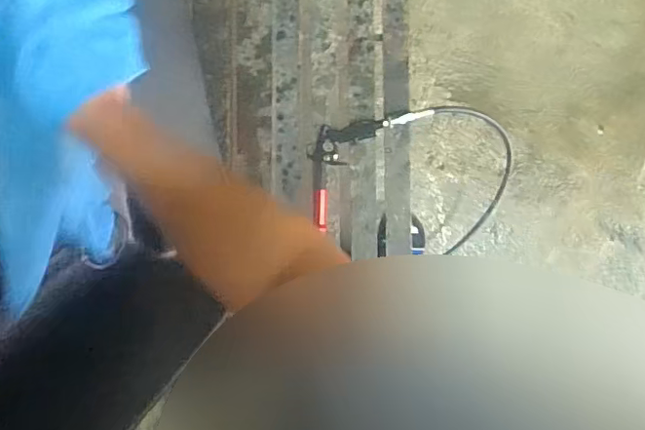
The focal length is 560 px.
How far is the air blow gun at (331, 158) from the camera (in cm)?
103.3
